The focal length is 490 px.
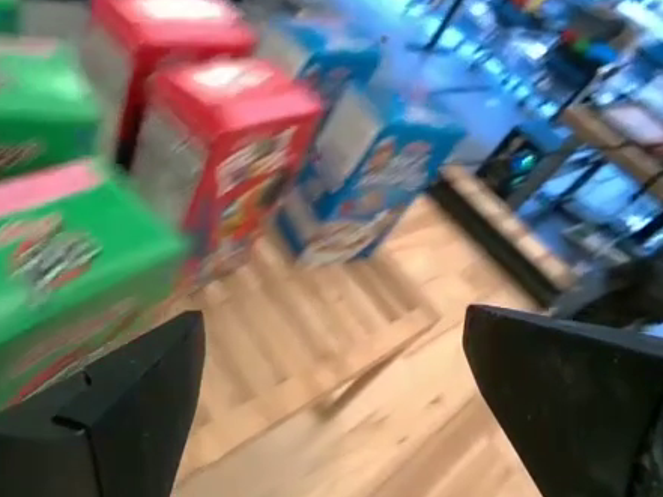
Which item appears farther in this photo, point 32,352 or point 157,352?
point 32,352

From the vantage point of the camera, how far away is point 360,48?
1.007 feet

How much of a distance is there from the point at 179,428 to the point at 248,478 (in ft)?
1.152

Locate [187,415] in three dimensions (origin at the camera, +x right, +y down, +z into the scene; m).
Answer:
(-0.028, 0.032, 0.091)

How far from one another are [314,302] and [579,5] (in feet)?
12.176

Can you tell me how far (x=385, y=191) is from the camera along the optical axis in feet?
1.023

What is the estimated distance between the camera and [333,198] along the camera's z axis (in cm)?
29.3

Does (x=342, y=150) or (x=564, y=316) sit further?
(x=564, y=316)

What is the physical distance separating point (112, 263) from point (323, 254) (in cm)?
21.5

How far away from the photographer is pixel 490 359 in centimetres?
9.8

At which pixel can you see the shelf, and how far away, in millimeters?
(314, 332), 301 millimeters

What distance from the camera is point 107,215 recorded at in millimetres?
138

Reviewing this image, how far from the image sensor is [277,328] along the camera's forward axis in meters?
0.289

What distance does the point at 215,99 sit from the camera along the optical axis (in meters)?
0.187

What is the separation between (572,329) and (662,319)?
74.8cm

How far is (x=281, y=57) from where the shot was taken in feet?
0.944

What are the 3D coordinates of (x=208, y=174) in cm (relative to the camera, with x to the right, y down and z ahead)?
(-4.9, -2.9, 19.1)

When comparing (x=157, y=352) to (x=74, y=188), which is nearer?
(x=157, y=352)
